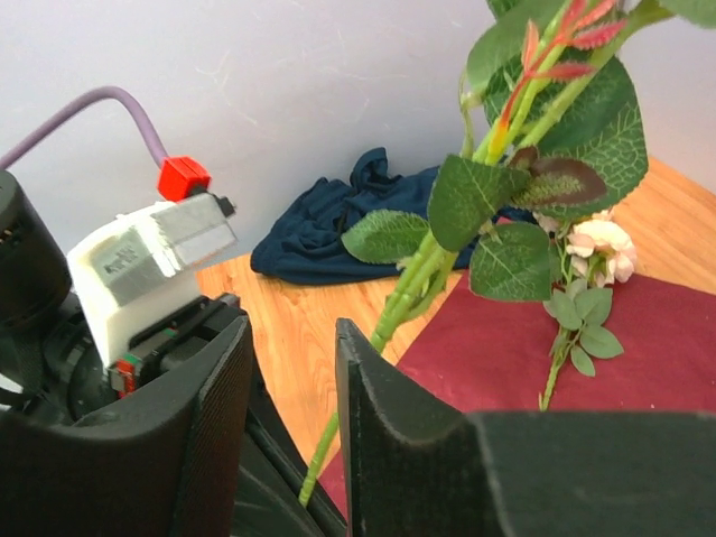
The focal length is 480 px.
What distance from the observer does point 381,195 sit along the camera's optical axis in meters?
0.651

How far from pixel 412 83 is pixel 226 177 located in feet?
0.915

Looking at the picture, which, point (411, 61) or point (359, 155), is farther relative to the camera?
point (359, 155)

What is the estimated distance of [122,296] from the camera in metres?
0.180

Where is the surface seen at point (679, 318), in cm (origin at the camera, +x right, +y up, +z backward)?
(32.6, -5.1, -52.0)

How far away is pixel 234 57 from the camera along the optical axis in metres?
0.549

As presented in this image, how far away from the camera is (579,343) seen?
50.8 cm

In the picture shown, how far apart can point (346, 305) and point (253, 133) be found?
25.2 cm

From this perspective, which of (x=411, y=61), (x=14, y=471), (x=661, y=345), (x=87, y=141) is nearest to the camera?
(x=14, y=471)

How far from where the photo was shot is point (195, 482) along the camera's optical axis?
7.2 centimetres

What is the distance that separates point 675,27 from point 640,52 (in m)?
0.057

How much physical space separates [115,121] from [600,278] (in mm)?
576

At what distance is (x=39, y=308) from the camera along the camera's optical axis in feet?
0.669

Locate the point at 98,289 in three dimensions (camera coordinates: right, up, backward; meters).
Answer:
(-0.099, -0.008, -0.175)

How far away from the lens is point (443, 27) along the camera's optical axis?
2.010 feet

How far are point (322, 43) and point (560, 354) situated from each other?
17.22 inches

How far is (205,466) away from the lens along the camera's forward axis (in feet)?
0.259

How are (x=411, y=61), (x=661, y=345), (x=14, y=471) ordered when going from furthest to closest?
(x=411, y=61), (x=661, y=345), (x=14, y=471)

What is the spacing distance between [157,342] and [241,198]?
0.500 metres

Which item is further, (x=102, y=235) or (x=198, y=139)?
(x=198, y=139)

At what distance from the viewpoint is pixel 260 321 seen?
0.596 metres

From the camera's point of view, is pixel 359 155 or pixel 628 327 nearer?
pixel 628 327

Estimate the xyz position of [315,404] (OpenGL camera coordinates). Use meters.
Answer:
(-0.046, -0.143, -0.507)
